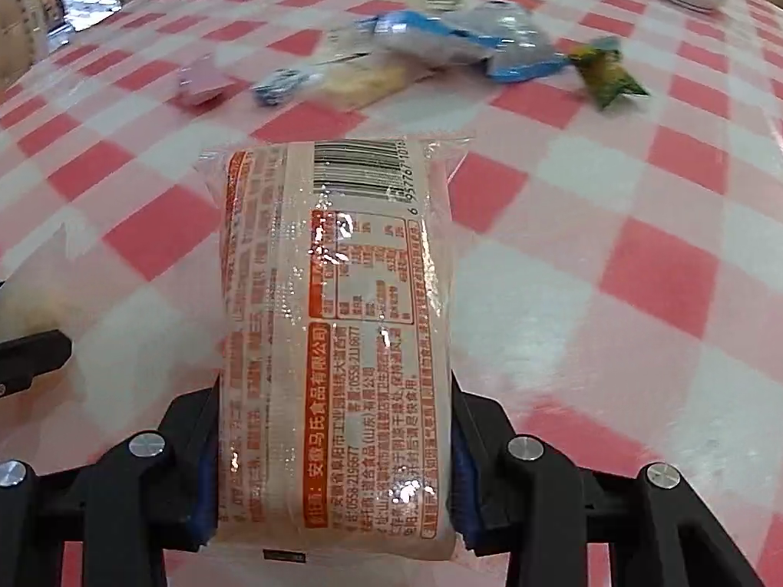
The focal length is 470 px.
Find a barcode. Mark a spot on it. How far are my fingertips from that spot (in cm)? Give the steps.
Where the fingertips would meet: at (340, 369), depth ≈ 12.9 cm
Barcode: at (361, 168), depth ≈ 12.2 cm
Ahead = object depth − fingertip depth = 12.2 − 12.9 = -0.7 cm
Right of the fingertips ≈ 0.5 cm
Down from the fingertips ≈ -5.5 cm
Total distance = √(ahead² + right² + down²) = √((-0.7)² + 0.5² + (-5.5)²) = 5.6 cm
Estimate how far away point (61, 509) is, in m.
0.061
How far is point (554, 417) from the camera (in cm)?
14.2
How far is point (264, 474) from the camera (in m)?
0.079
